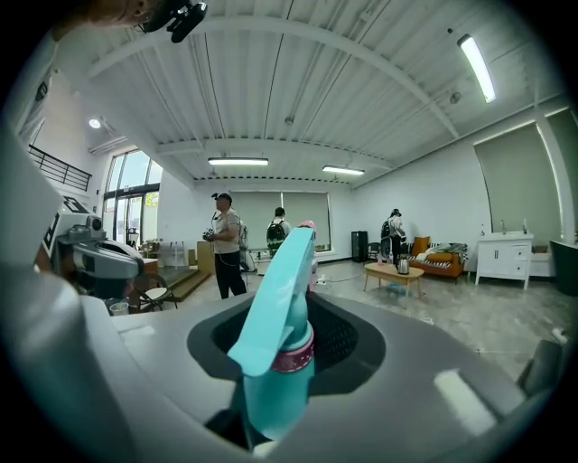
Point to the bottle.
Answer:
(273, 366)

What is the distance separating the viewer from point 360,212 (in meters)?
4.744

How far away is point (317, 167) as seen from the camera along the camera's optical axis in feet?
12.390

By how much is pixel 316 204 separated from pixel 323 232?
41.76 inches

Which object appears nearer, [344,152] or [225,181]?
[344,152]

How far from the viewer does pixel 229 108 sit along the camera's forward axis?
1541 mm

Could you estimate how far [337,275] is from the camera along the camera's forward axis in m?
3.221

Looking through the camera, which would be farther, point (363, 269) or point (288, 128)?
point (363, 269)

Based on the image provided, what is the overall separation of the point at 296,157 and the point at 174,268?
4.637 m

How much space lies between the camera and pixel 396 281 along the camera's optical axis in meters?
1.578

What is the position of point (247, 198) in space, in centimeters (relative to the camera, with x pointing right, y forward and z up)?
(-136.6, 450.3, 99.1)

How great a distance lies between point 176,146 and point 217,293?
3.057 m

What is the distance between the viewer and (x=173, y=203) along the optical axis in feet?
12.254

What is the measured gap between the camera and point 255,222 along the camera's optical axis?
4.532 meters

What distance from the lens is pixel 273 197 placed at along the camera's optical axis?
15.339ft

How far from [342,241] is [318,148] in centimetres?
343.0

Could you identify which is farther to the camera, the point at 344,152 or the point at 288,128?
the point at 344,152

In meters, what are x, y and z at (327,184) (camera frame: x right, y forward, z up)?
(1.486, 4.937, 1.648)
